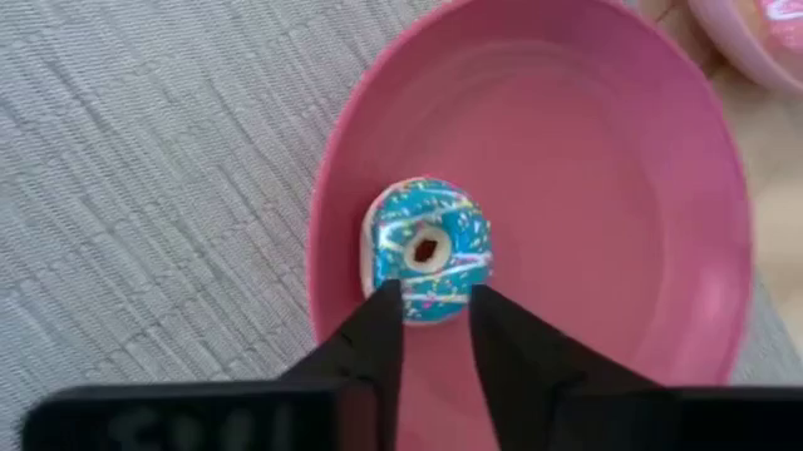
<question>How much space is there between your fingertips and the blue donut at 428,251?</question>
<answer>1.2 inches</answer>
